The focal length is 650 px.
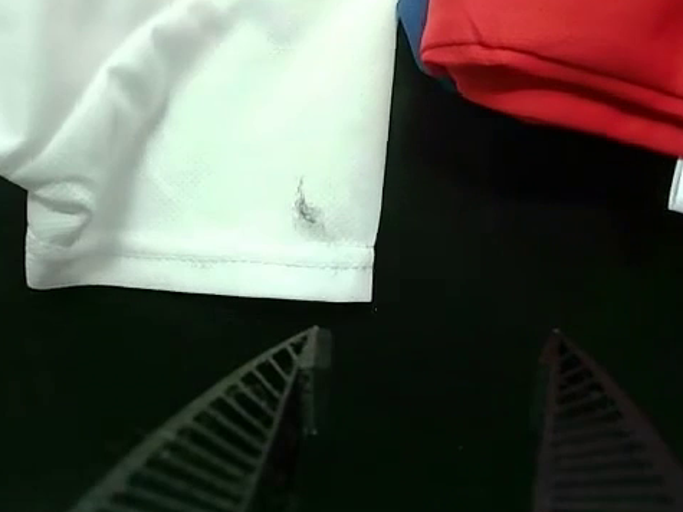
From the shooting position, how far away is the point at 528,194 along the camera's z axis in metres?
0.206

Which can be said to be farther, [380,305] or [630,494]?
[380,305]

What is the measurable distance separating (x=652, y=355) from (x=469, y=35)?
0.401ft

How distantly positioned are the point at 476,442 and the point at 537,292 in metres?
0.051

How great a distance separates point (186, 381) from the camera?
203mm

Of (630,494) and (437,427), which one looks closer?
(630,494)

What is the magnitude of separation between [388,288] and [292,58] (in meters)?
0.077

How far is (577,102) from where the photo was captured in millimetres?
163

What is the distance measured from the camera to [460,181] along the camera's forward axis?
0.205 meters

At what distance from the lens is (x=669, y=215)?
0.207 metres

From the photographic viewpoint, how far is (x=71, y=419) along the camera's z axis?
0.202 metres

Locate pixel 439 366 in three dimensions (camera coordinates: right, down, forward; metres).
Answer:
(0.031, 0.035, 0.207)

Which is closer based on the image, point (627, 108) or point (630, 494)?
point (630, 494)

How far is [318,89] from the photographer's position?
19.8cm

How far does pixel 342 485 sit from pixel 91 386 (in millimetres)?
84

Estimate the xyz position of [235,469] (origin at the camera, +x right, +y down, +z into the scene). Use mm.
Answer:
(-16, 31, 96)

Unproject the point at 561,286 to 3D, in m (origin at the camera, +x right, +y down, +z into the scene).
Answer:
(0.070, 0.010, 0.208)

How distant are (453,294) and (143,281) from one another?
0.316 feet

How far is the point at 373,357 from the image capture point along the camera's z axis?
20.6 cm

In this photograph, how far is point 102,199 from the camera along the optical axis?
0.635 ft

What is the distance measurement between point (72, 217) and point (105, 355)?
0.043m
